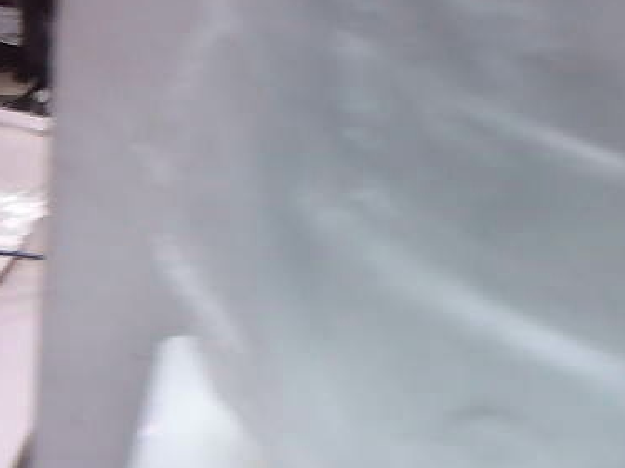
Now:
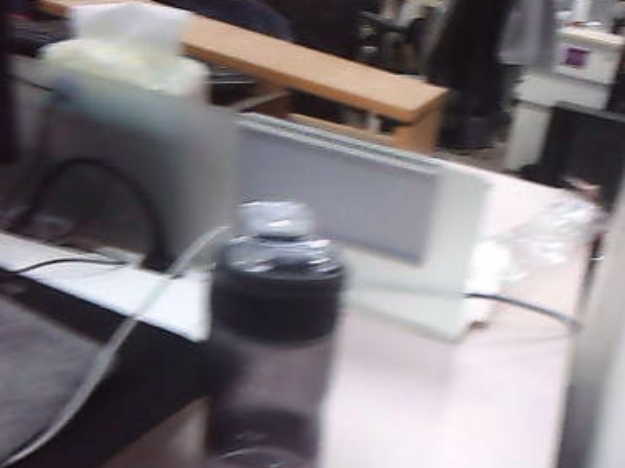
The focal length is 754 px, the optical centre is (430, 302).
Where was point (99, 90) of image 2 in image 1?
out of view
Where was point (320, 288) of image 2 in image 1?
out of view
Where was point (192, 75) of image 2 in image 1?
out of view
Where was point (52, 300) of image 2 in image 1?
out of view
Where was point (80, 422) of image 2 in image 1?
out of view
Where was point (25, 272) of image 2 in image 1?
out of view
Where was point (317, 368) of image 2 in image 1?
out of view
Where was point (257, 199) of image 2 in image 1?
out of view
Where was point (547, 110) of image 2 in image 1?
hidden
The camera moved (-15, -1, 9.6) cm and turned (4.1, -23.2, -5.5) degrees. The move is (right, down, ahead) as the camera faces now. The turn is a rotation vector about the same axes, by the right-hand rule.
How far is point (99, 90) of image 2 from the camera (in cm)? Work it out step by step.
Same point in image 1: out of view, so can't triangulate
Estimated depth ≈ 69.1 cm
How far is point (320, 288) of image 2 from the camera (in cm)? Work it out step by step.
Same point in image 1: out of view, so can't triangulate
Estimated depth ≈ 36.4 cm
